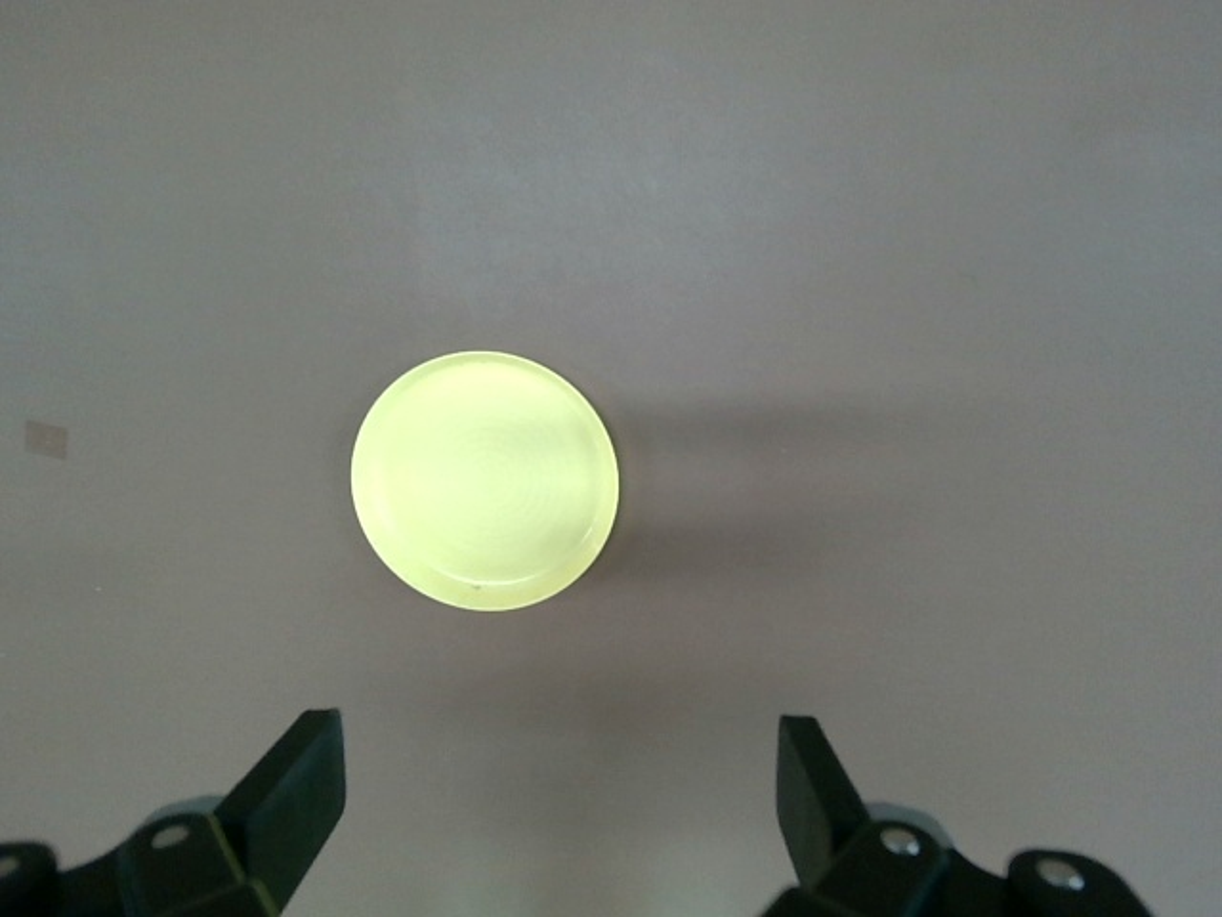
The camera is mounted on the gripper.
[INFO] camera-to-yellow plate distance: 52.8 centimetres.
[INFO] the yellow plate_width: 18.7 centimetres.
